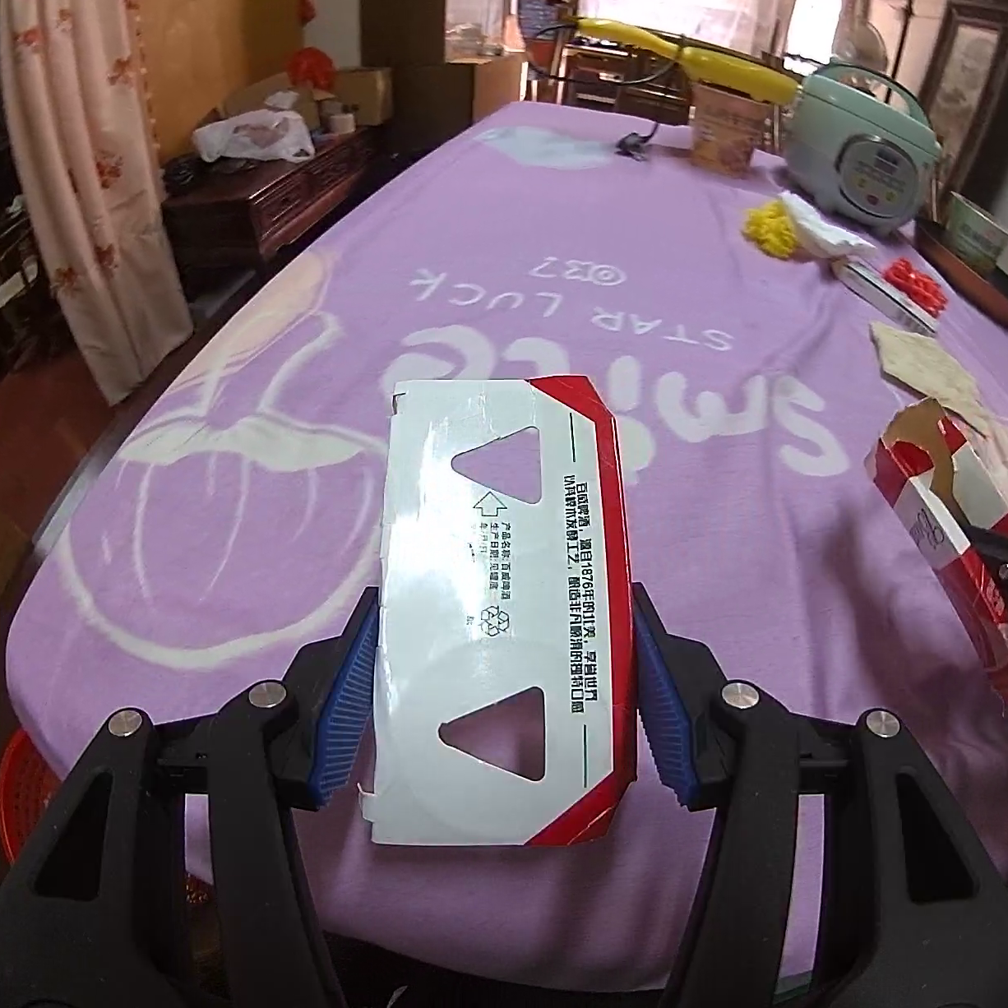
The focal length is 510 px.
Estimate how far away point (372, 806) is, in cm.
8.6
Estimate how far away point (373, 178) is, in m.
1.945
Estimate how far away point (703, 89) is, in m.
0.445
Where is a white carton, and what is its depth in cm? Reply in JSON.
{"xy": [506, 597], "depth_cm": 10.7}
